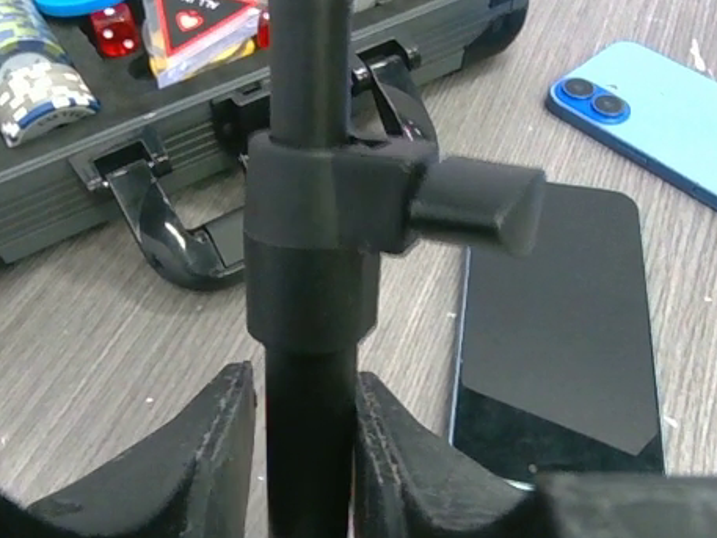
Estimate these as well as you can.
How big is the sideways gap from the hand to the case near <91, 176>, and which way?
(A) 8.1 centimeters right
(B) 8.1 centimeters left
B
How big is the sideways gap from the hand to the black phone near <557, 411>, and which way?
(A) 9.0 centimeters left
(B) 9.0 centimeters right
B
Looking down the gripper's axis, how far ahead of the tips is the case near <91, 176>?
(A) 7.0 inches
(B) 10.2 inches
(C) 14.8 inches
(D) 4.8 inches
D
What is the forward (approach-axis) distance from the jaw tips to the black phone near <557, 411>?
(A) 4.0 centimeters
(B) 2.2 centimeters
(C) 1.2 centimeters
A
